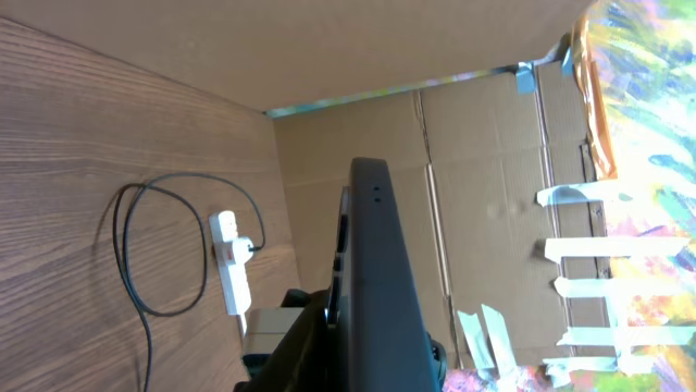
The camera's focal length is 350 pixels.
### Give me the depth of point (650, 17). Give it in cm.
around 87.1 cm

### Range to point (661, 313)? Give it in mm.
around 911 mm

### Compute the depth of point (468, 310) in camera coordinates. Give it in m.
around 0.995 m

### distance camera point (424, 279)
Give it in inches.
around 39.9 in

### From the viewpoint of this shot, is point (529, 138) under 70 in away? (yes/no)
yes

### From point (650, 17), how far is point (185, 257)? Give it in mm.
around 1199 mm

